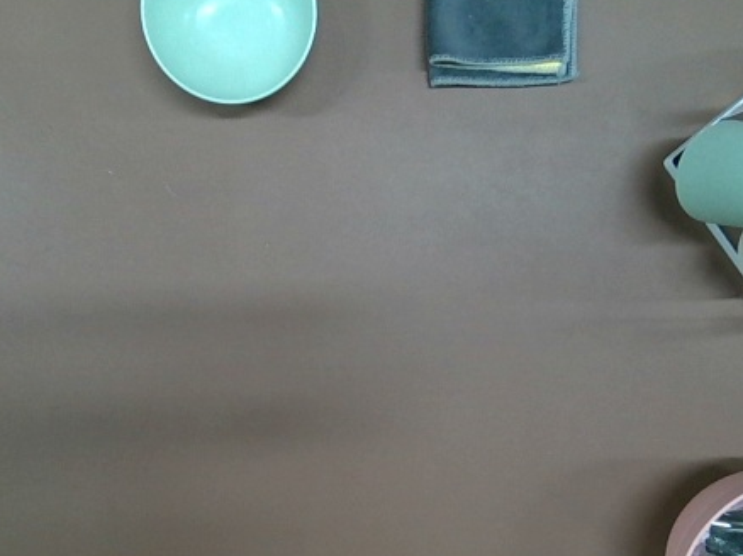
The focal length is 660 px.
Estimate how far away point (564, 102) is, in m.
0.552
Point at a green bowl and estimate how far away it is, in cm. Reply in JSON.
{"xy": [229, 14], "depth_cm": 54.0}
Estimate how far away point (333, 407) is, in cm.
60.6
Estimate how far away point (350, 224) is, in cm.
57.5
